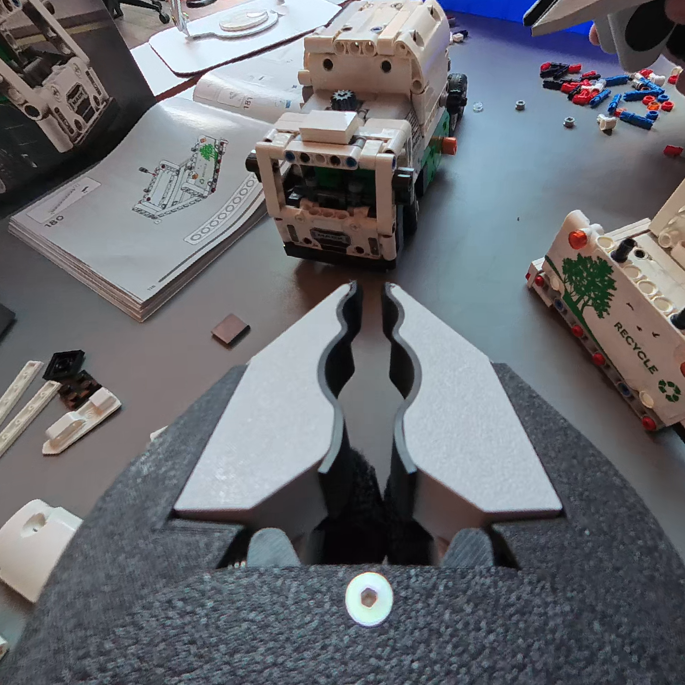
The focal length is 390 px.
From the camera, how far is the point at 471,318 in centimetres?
20.1

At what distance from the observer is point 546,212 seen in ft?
0.76

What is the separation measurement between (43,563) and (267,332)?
5.17 inches

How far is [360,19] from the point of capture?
0.646 ft

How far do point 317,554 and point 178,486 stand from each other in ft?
0.34

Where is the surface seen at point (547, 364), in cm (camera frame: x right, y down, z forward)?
(10.0, 1.0, 17.9)

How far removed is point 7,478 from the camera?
7.94 inches

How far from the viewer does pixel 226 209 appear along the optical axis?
280mm

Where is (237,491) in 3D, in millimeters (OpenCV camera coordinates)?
(-17, 26, 69)

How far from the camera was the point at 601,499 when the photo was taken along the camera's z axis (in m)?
0.06

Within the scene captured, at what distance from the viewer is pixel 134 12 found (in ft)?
10.47

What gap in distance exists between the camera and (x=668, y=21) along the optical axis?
196 millimetres

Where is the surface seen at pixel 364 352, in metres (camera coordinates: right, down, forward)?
(0.013, 0.005, 0.202)

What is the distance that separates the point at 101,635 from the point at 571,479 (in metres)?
0.07

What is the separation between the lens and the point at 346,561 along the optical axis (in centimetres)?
15.2

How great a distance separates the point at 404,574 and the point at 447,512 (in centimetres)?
1.8

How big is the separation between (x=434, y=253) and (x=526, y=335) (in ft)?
0.25

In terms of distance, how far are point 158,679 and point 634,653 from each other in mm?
54
